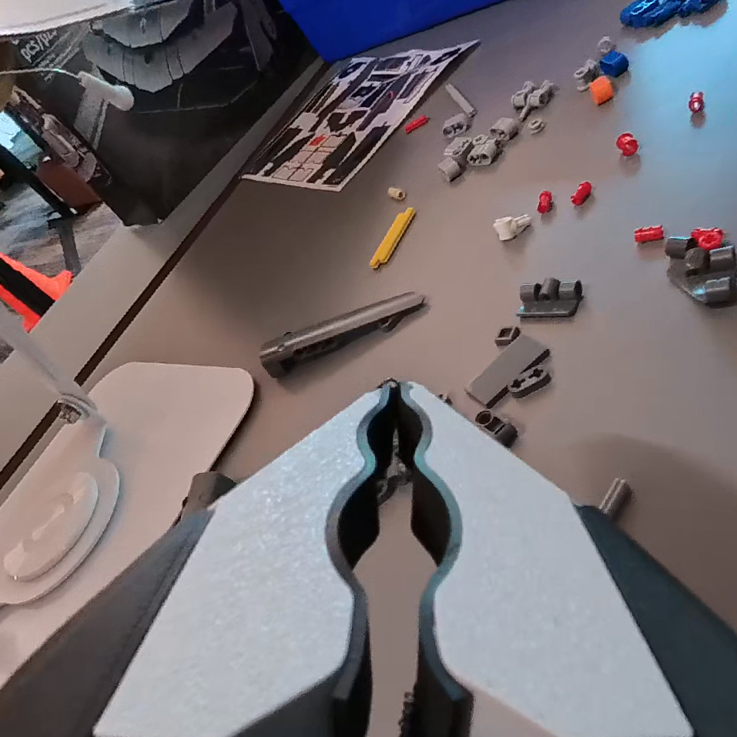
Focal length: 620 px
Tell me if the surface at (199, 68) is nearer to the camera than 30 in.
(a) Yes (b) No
a

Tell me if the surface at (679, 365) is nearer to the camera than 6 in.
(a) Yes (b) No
b

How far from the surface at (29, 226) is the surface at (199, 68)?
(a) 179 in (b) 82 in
a

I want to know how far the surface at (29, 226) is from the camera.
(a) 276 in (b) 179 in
b

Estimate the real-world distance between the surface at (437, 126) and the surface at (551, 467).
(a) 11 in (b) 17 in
a

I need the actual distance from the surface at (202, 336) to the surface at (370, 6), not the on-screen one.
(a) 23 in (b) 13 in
b

